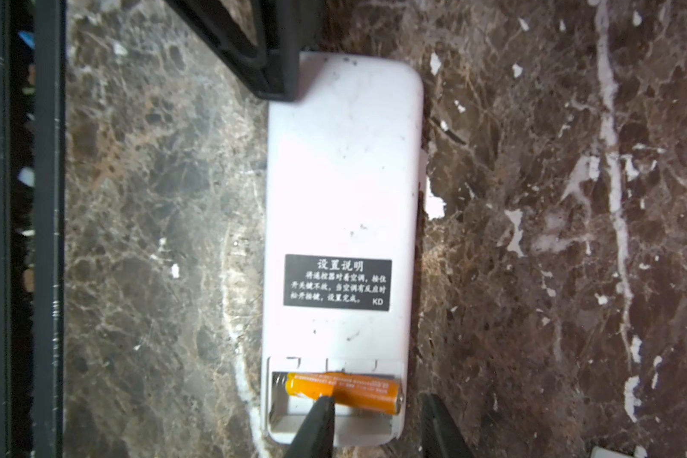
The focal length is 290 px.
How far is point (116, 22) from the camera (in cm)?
10.5
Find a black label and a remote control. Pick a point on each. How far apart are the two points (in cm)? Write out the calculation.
Black label: pixel (337, 282), depth ≈ 10.1 cm
Remote control: pixel (346, 181), depth ≈ 9.8 cm
Difference in the image plane ≈ 3.2 cm
Depth difference = 10.1 − 9.8 = 0.3 cm
Distance = √(difference in the image plane² + depth difference²) = √(3.2² + 0.3²) = 3.2 cm
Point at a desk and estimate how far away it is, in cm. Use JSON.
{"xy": [546, 159], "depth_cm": 12.1}
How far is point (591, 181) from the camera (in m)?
0.123
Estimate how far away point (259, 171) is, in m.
0.114
